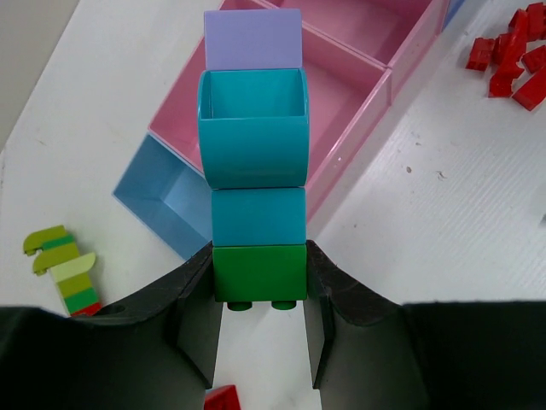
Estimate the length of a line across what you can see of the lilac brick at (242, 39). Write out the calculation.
Physical size ≈ 3.1 cm
Edge pixels: (205, 40), (301, 38)
Size in pixels = sqrt((301 - 205)^2 + (40 - 38)^2) = 96 px
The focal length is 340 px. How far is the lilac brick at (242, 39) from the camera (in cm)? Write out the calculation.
Distance from the camera = focal length * physical size / size in pixels = 340 * 3.1 / 96 = 11.0 cm
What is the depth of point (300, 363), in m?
0.33
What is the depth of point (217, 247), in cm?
11.3
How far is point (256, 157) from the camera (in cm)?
9.8
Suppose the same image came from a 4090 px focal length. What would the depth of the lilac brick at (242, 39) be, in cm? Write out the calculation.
Distance from the camera = focal length * physical size / size in pixels = 4090 * 3.1 / 96 = 132.1 cm
